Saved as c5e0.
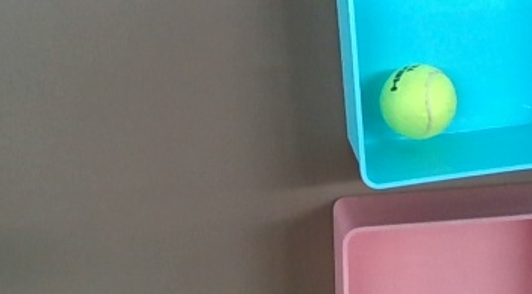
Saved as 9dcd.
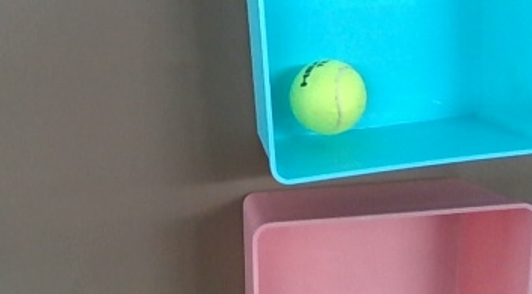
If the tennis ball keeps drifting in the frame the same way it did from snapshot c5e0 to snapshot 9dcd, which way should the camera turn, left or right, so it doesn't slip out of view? Left
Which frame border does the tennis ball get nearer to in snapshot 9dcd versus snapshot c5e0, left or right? Left
